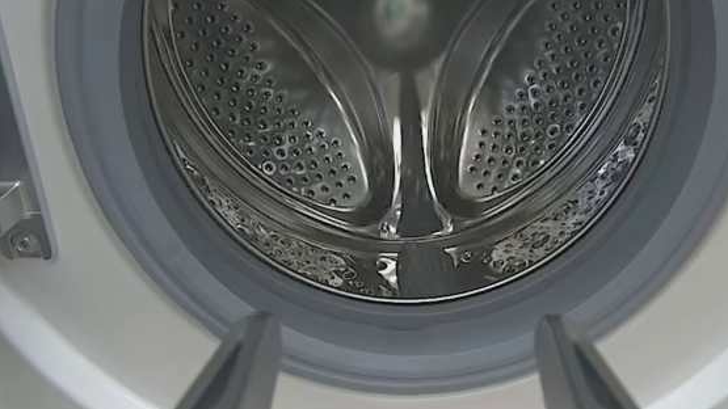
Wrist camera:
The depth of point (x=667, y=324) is 33.0 cm.
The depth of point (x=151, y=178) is 31.8 cm.
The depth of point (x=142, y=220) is 31.5 cm.
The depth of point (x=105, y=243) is 32.0 cm.
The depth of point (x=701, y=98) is 28.4 cm.
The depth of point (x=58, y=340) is 33.6 cm.
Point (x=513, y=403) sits 35.9 cm from the camera.
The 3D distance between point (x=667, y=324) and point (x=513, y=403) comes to 9.7 cm.
